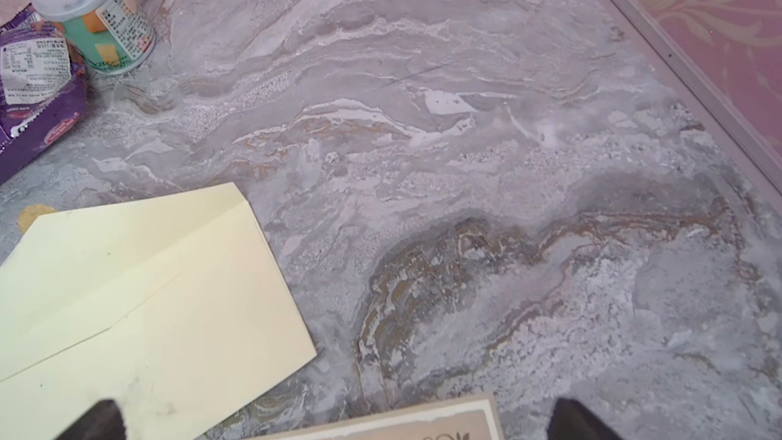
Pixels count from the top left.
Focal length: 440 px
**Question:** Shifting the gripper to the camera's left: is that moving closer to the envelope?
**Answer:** yes

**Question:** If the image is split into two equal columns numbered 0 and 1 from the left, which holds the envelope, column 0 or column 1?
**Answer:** column 0

